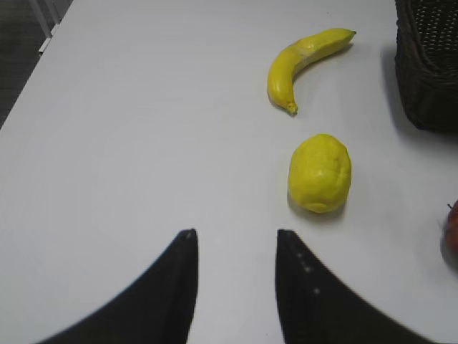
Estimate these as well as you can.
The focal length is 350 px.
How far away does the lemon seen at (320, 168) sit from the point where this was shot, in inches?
12.8 in
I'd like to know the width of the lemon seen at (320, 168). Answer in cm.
5.7 cm
